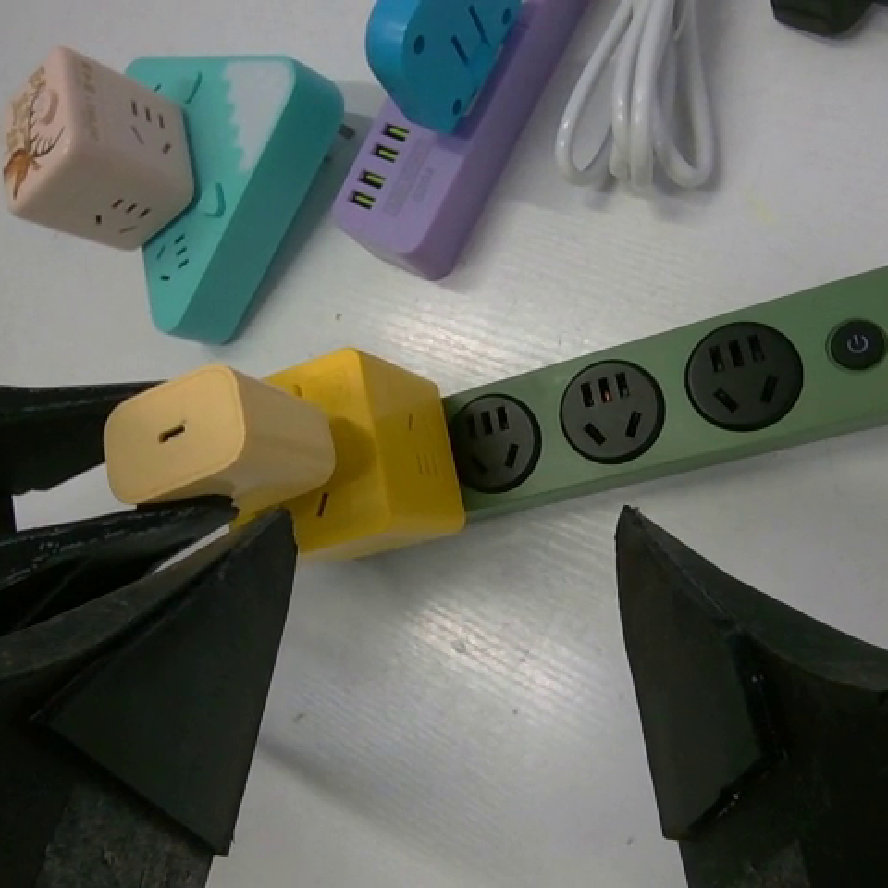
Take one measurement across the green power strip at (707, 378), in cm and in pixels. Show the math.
Physical size ≈ 4.8 cm
Endpoints: (692, 324), (731, 460)
Size in the image = √((731 − 692)² + (460 − 324)²) = 141 px
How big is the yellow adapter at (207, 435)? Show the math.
Physical size ≈ 5.7 cm
Endpoints: (104, 432), (331, 439)
Size in the image = √((331 − 104)² + (439 − 432)²) = 227 px
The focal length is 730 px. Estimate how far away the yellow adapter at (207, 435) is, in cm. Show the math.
Depth = focal length × physical size ÷ size in the image = 730 × 5.7 ÷ 227 = 18.3 cm
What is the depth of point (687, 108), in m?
0.285
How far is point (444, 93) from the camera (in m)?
0.266
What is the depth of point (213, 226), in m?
0.319
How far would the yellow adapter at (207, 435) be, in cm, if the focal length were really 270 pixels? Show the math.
Depth = focal length × physical size ÷ size in the image = 270 × 5.7 ÷ 227 = 6.8 cm
